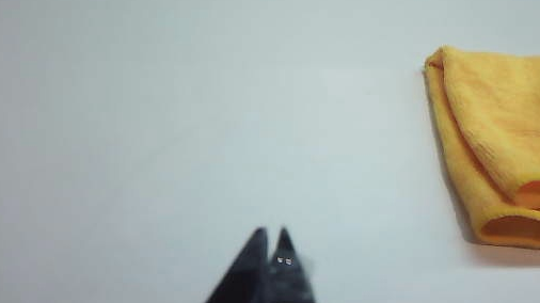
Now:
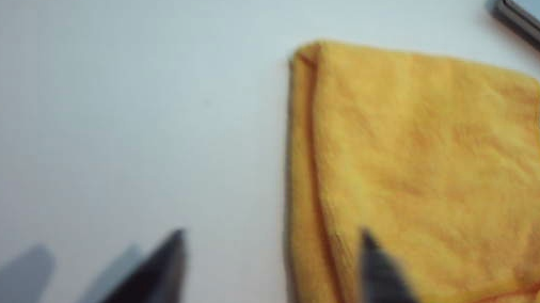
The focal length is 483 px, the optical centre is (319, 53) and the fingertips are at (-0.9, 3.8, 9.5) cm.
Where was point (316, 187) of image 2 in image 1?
[457, 126]
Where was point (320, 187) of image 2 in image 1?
[460, 124]
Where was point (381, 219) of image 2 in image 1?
[521, 153]
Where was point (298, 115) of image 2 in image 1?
[435, 95]
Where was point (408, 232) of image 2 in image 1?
out of view
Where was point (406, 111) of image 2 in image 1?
[525, 89]
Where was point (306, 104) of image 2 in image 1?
[440, 87]
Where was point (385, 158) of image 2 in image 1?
[514, 115]
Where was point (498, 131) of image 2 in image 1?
out of view
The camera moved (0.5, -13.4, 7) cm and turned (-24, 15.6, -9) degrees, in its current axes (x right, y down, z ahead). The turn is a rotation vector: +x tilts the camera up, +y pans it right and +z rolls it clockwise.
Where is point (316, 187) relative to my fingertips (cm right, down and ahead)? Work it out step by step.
In image 1: (457, 126)
Lens distortion: small
Corrected for the turn = (457, 126) rotated by (24, -15.6, 9) degrees = (325, -69)
Parallax in y = -69 − 187 = -256 px
Pixels from centre = -69 − 53 = -122 px
Depth = (focal length × move down − pixels from centre × move ahead) ÷ parallax = (483 × (-13.4) − (-122) × 7) ÷ (-256) = (-6472.2 − (-854)) ÷ (-256) = -5618.2 ÷ (-256) = 21.9 cm
Right of the camera = (x − centre x) × depth ÷ focal length = (316 − 319) × 21.9 ÷ 483 = -0.1 cm
Down from the camera = (y − centre y) × depth ÷ focal length = (187 − 53) × 21.9 ÷ 483 = 6.1 cm
Offset = (right, down, depth) − fingertips = (-0.1, 6.1, 21.9) − (-0.9, 3.8, 9.5) = (0.8, 2.3, 12.4) cm
Between the fingers? no
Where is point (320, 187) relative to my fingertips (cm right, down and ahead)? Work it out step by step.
In image 1: (460, 124)
Lens distortion: small
Corrected for the turn = (460, 124) rotated by (24, -15.6, 9) degrees = (328, -71)
Parallax in y = -71 − 187 = -258 px
Pixels from centre = -71 − 53 = -124 px
Depth = (focal length × move down − pixels from centre × move ahead) ÷ parallax = (483 × (-13.4) − (-124) × 7) ÷ (-258) = (-6472.2 − (-868)) ÷ (-258) = -5604.2 ÷ (-258) = 21.7 cm
Right of the camera = (x − centre x) × depth ÷ focal length = (320 − 319) × 21.7 ÷ 483 = 0.0 cm
Down from the camera = (y − centre y) × depth ÷ focal length = (187 − 53) × 21.7 ÷ 483 = 6.0 cm
Offset = (right, down, depth) − fingertips = (0.0, 6.0, 21.7) − (-0.9, 3.8, 9.5) = (0.9, 2.2, 12.2) cm
Between the fingers? no
